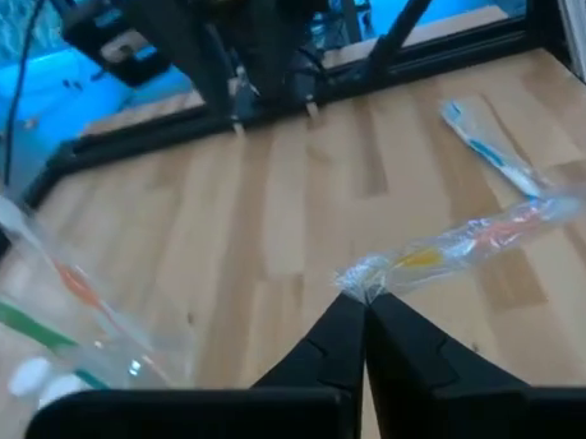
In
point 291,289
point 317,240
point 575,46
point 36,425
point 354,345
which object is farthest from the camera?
point 575,46

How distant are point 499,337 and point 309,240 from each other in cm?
18.5

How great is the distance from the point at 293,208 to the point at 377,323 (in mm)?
348

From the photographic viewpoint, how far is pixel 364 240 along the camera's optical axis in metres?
0.364

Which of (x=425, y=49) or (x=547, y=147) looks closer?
(x=547, y=147)

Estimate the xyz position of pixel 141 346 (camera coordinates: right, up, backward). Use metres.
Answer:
(-0.115, -0.097, -0.324)

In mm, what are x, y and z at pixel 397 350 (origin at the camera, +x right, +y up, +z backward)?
(18, -23, -71)

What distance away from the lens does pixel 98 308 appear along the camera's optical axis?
31.1 cm

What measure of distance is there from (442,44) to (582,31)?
172 millimetres

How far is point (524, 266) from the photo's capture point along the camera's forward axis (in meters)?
0.291

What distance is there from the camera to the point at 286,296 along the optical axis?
13.66 inches

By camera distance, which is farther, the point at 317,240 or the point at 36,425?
the point at 317,240

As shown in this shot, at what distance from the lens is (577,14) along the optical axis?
1.401ft

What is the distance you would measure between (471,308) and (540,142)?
0.668ft

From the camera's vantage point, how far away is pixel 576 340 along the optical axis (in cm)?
24.1

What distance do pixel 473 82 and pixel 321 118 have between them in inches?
7.70

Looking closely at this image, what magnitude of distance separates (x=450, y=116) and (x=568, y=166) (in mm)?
140

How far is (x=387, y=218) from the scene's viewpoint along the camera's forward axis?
375 mm

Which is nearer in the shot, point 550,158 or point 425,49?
point 550,158

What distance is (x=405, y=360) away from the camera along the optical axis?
66mm

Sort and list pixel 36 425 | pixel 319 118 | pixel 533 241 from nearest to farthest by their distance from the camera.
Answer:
pixel 36 425 < pixel 533 241 < pixel 319 118

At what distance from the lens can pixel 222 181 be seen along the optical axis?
1.684 feet

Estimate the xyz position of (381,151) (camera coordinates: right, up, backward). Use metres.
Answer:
(0.098, 0.075, -0.453)
